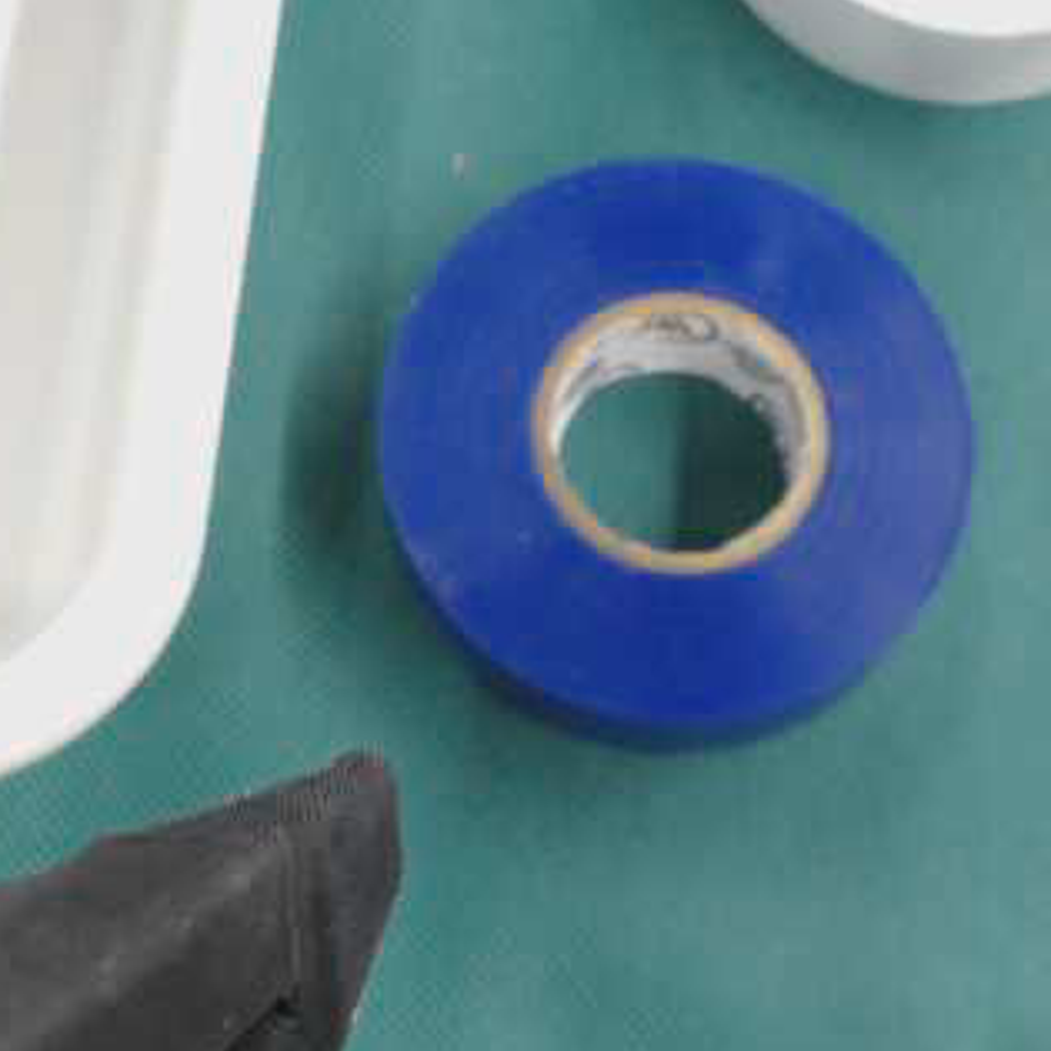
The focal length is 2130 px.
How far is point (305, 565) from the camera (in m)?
0.273
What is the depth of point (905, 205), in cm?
29.6
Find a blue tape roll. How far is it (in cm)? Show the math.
Pixel: (618, 271)
Edge pixels: (439, 270), (909, 622)
Apparent span = √((909 − 439)² + (622 − 270)²) = 587 px
True span ≈ 7.3 cm
Distance = focal length × true span / apparent span = 2130 × 7.3 / 587 = 26.5 cm
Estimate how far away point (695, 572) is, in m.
0.261
